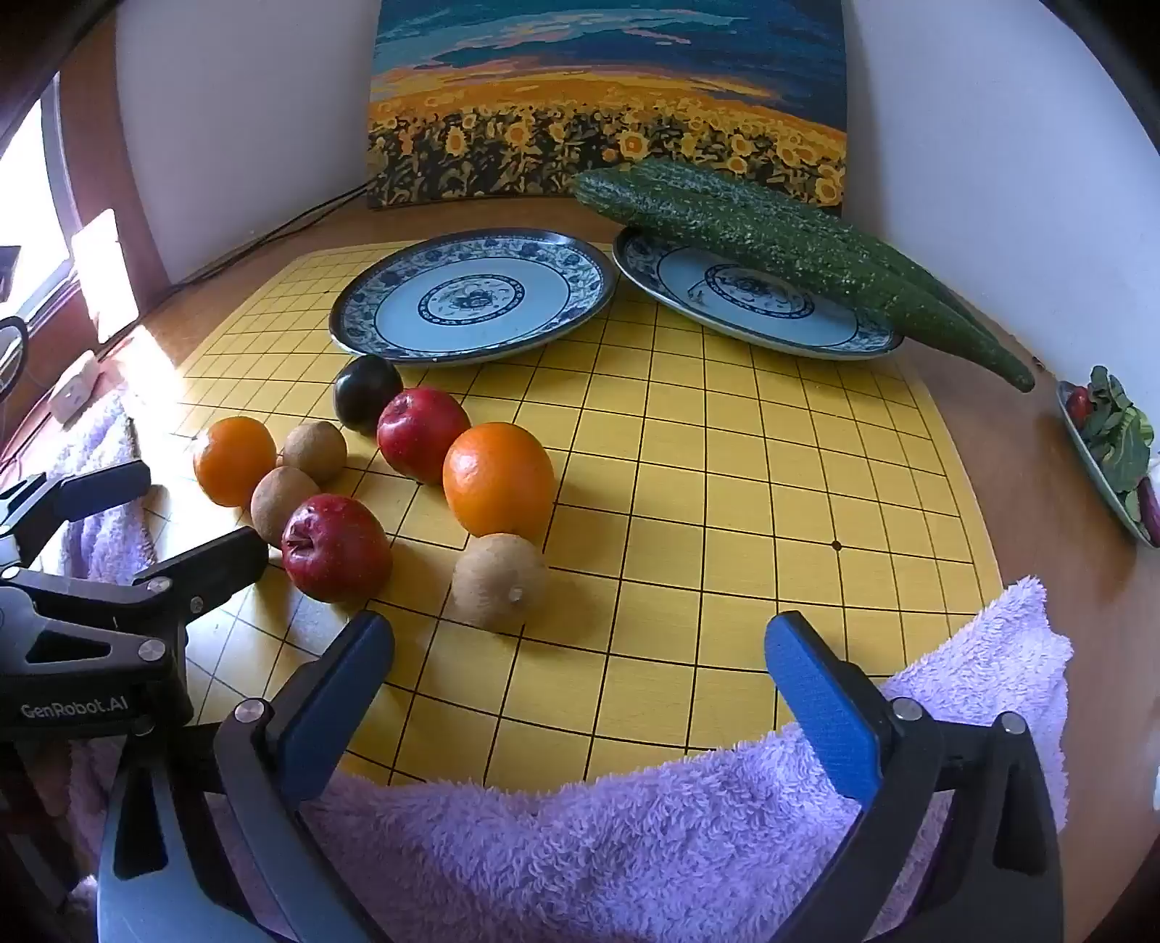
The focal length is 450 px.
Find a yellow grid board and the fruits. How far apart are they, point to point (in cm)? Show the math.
Yellow grid board: at (725, 508), depth ~ 14.0 cm
Fruits: at (422, 434), depth ~ 12.6 cm
Offset across the image ~ 9.7 cm
Depth offset = 14.0 - 12.6 = 1.4 cm
Straight-line distance = sqrt(offset across the image**2 + depth offset**2) = sqrt(9.7**2 + 1.4**2) = 9.8 cm
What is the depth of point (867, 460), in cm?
15.4
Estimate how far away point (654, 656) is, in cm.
11.0
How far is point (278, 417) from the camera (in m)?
0.166
